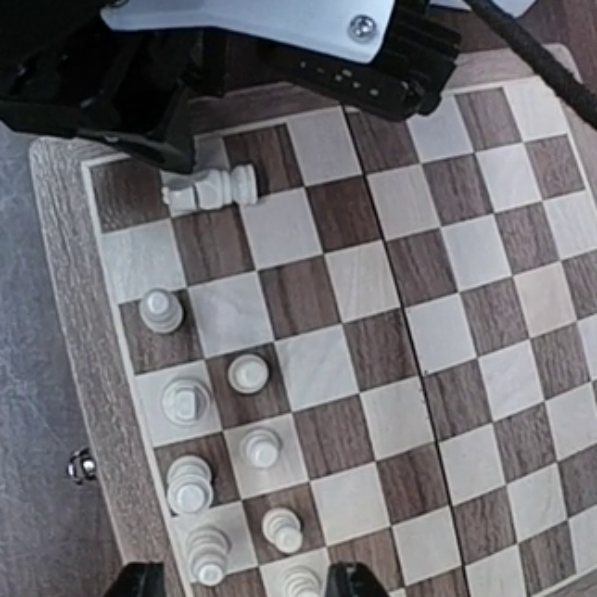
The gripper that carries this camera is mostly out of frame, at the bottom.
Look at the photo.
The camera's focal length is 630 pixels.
[INFO] forward reach from the fingertips to the checkered board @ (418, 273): 182 millimetres
[INFO] the checkered board left or right of hand: right
